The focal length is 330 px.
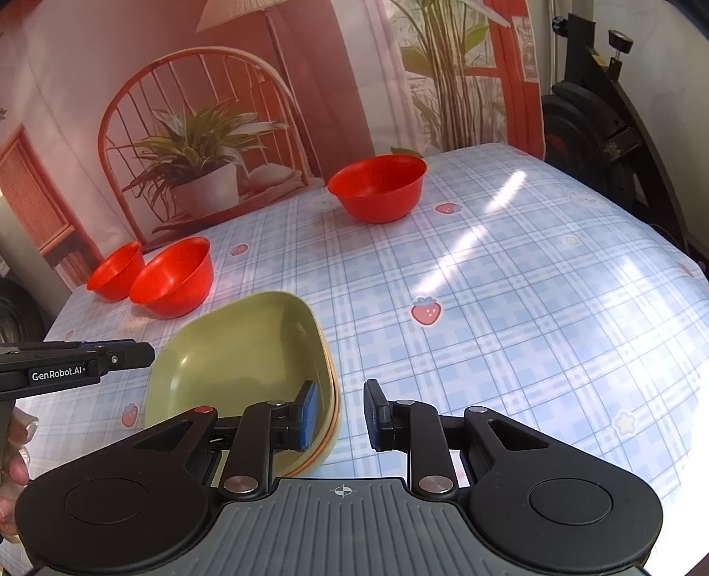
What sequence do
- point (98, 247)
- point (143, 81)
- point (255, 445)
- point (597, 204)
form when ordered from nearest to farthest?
point (255, 445)
point (597, 204)
point (143, 81)
point (98, 247)

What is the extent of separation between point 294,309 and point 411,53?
0.540m

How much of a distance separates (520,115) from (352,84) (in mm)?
352

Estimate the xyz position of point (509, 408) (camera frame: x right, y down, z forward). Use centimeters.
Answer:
(11.1, 6.5, 18.9)

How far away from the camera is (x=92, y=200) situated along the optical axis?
542mm

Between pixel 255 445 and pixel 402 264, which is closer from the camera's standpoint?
pixel 255 445

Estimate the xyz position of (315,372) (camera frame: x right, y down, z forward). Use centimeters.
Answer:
(-1.4, 3.7, 18.7)

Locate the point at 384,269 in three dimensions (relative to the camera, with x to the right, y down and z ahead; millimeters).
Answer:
(43, -38, 319)

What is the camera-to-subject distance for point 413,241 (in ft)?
1.100

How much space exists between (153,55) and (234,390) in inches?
22.96

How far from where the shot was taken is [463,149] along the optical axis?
0.485m

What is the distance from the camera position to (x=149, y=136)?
1.596ft

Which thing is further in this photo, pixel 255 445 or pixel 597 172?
pixel 597 172

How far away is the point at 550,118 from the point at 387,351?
78.0 cm

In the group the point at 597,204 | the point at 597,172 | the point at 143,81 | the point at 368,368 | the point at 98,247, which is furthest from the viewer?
the point at 98,247

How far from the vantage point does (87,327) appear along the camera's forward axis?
0.431 metres

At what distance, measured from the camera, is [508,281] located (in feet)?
0.861

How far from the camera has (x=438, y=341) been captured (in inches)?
9.62

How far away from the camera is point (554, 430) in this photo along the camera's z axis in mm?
168

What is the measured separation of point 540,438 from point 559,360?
17.1 cm

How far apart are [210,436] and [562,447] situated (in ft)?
0.294

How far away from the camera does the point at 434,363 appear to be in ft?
0.760

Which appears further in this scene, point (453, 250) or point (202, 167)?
point (202, 167)
